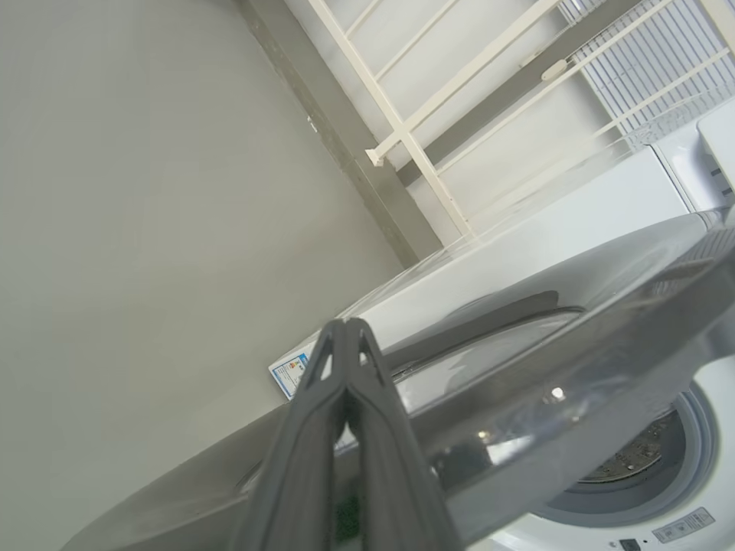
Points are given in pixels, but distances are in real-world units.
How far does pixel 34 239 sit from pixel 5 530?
1.242 feet

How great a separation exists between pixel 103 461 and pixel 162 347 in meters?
0.187

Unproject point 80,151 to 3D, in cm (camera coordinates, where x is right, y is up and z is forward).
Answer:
(-49.7, 21.6, 60.1)

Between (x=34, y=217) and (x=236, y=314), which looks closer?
(x=34, y=217)

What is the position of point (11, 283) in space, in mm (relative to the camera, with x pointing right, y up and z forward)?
(-490, -12, 471)

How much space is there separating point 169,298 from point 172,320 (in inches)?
1.64

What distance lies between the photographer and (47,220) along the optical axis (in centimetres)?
53.0

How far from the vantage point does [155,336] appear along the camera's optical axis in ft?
2.039

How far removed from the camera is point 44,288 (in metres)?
0.501

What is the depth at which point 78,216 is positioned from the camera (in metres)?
0.570

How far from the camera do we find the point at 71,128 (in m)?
0.598

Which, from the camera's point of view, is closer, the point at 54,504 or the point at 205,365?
the point at 54,504

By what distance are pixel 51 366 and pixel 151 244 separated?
0.262m

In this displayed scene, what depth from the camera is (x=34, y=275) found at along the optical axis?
1.630 feet

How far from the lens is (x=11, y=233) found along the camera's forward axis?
19.15 inches

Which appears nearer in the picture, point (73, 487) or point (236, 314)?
point (73, 487)

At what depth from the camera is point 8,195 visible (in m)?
0.495

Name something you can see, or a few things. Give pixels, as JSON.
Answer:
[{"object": "white railing", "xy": [452, 90]}]
